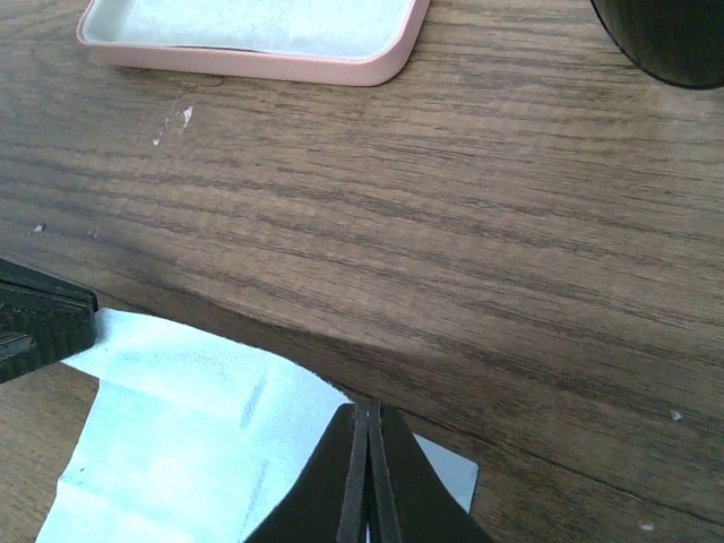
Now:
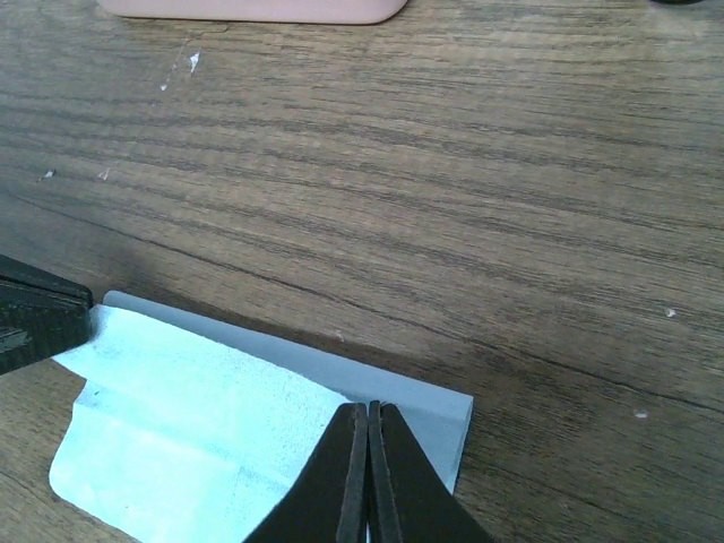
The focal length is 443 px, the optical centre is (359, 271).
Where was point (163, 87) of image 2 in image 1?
[155, 142]
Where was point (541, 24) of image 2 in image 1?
[541, 95]
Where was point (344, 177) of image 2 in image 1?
[339, 249]
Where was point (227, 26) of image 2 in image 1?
[222, 80]
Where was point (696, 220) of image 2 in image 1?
[702, 315]
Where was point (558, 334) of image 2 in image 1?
[559, 432]
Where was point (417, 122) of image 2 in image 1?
[415, 194]
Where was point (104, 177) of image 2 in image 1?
[94, 234]
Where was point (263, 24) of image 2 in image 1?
[257, 80]
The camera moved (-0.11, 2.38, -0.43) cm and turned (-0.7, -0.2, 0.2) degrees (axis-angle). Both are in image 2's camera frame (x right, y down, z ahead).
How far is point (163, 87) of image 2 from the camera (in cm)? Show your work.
In image 1: (155, 142)
Lens distortion: small
With the camera's turn undone = (155, 142) rotated by (0.7, 0.2, -0.2) degrees = (156, 137)
Parallax in y = 137 − 87 = 50 px
Pixels from centre = 137 − 271 = -134 px
Depth = (focal length × move down − pixels from centre × move ahead) ÷ parallax = (443 × 2.38 − (-134) × (-0.43)) ÷ 50 = (1054.34 − 57.62) ÷ 50 = 996.72 ÷ 50 = 19.9 cm
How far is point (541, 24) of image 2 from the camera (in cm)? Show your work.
In image 1: (541, 95)
Lens distortion: small
With the camera's turn undone = (541, 95) rotated by (0.7, 0.2, -0.2) degrees = (543, 88)
Parallax in y = 88 − 24 = 64 px
Pixels from centre = 88 − 271 = -183 px
Depth = (focal length × move down − pixels from centre × move ahead) ÷ parallax = (443 × 2.38 − (-183) × (-0.43)) ÷ 64 = (1054.34 − 78.69) ÷ 64 = 975.65 ÷ 64 = 15.2 cm
